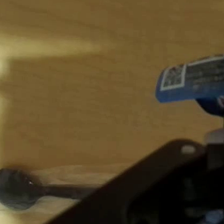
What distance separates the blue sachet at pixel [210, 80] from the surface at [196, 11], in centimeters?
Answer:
13.3 cm.
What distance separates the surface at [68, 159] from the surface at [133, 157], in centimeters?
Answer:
5.4 cm.
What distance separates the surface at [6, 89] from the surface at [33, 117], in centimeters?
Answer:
3.1 cm.
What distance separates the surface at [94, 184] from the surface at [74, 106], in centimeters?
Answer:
6.5 cm.
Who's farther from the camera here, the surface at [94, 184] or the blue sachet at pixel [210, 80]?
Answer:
The surface at [94, 184].
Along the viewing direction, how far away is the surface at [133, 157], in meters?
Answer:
0.315 m.
